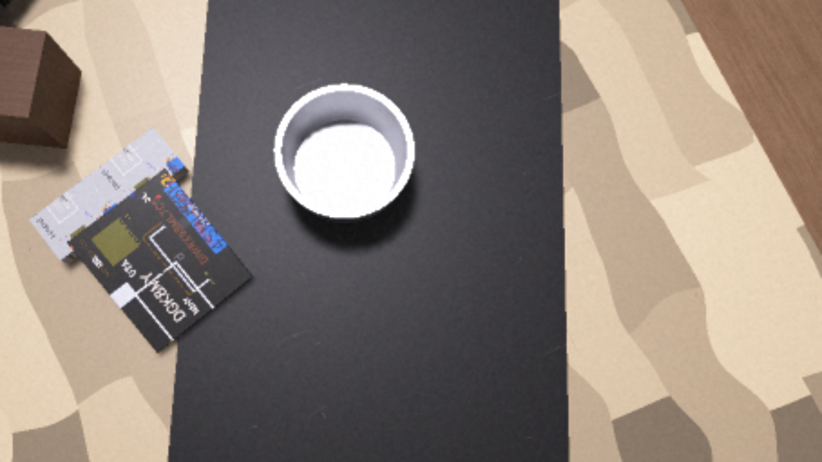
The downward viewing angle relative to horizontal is 77 deg.
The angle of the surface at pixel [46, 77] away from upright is 1 deg.
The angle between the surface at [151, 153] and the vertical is 90 deg.
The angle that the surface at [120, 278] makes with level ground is 9 deg.
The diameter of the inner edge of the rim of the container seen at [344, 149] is 8.0 cm.
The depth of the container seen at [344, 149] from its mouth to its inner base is 3.9 cm.
